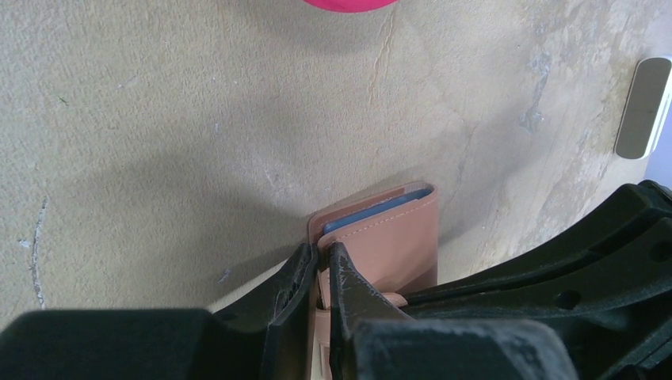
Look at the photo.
The card holder at (x=391, y=241) — how far ahead of the fingertips along the approach axis (centimetres)?
Answer: Approx. 1.5 cm.
Gripper needs to go left or right to reach the card holder at (x=391, y=241)?
Answer: Right.
